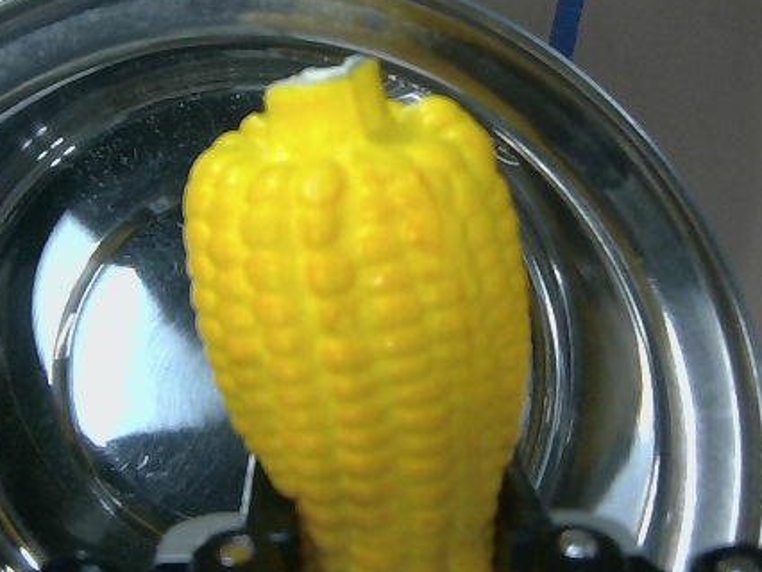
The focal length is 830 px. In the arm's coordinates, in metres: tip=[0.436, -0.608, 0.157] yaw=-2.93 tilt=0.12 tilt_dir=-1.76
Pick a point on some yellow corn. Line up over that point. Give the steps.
Yellow corn: at (355, 231)
Where the gripper would land: (382, 478)
Offset right in the image ≈ -0.007 m
Offset up in the image ≈ 0.050 m
Image right, in the arm's axes = (cos(yaw), sin(yaw)) = (cos(-2.93), sin(-2.93)) = (-0.978, -0.210)
Image up, in the arm's axes = (-sin(yaw), cos(yaw)) = (0.210, -0.978)
Move = offset right · image right + offset up · image up = -0.007 · (-0.978, -0.210) + 0.050 · (0.210, -0.978) = (0.017, -0.047) m
Target = tip + move = (0.436, -0.608) + (0.017, -0.047) = (0.453, -0.655) m
Distance to move = √(0.017² + (-0.047)²) = 0.050 m
Lined up already (within 0.02 m)? 0.050 ≥ 0.02, so no
